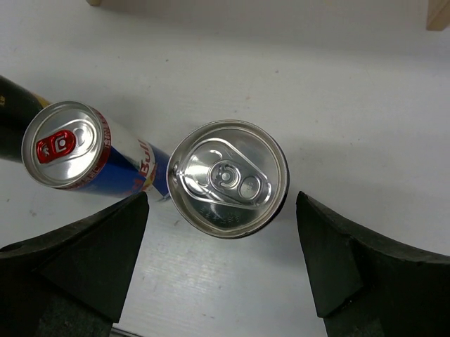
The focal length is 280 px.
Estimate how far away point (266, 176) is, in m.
0.121
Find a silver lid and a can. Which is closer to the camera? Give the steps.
Silver lid: at (63, 138), depth: about 15.6 cm
Can: at (228, 171), depth: about 12.4 cm
Compare the depths: 12.4 < 15.6
Closer to the camera: can
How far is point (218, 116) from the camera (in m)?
0.287
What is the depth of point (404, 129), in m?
0.257
